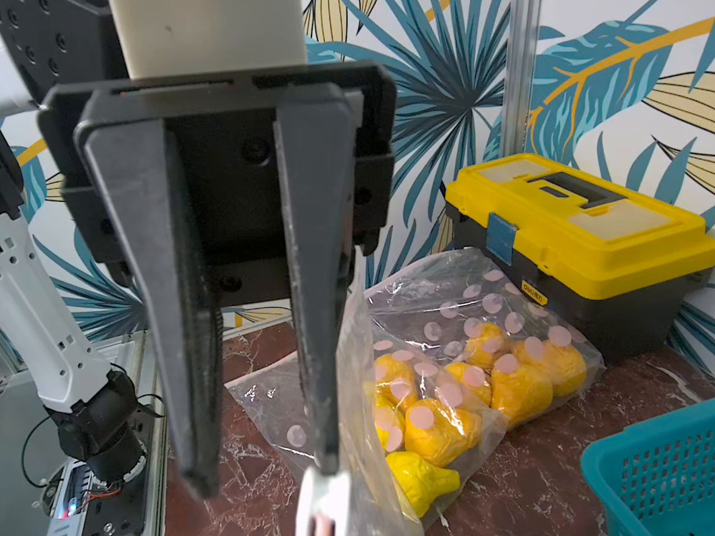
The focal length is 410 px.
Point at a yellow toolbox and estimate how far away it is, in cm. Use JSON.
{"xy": [609, 255], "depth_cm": 46.3}
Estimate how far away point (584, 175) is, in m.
0.628
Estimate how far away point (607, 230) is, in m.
0.493
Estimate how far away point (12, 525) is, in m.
0.516
